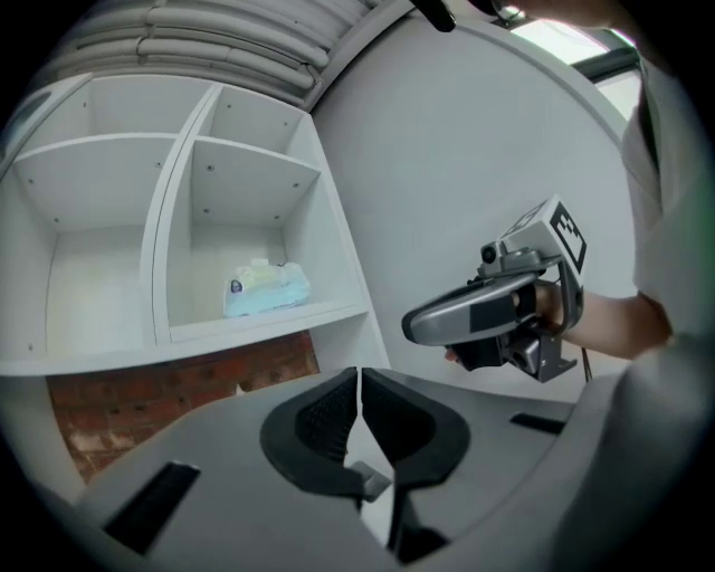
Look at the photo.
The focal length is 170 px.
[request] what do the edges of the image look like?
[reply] dark and curved, like a fisheye lens
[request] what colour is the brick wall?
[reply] reddish brown
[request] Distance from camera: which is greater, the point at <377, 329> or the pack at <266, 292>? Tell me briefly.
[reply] The farther one is the point at <377, 329>.
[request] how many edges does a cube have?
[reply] a cube has twelve edges.
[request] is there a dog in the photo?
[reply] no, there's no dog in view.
